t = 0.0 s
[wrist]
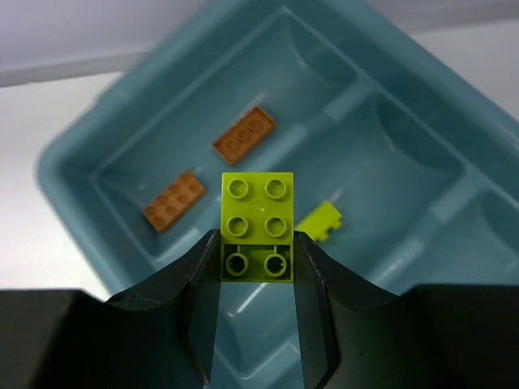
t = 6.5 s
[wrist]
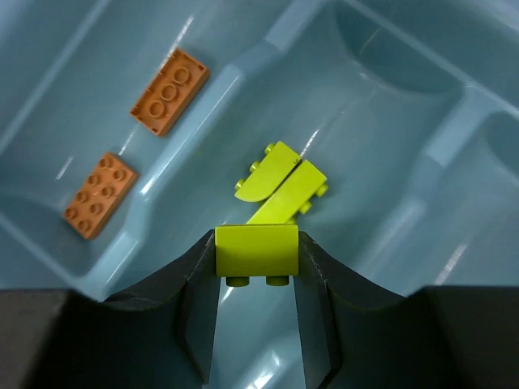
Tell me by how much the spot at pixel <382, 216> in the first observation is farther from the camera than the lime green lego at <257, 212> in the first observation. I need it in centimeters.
15.8 cm
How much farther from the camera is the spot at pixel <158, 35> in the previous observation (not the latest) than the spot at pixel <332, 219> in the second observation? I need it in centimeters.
13.5 cm
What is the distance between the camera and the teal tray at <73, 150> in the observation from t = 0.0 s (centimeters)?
26.6 cm
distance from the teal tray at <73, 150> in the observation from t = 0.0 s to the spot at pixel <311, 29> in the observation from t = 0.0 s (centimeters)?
23.8 cm
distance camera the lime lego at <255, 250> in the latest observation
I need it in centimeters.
12.9 cm
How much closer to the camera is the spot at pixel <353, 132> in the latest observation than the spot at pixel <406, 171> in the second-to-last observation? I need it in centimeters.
6.6 cm
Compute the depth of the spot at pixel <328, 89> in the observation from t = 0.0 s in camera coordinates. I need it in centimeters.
32.4 cm
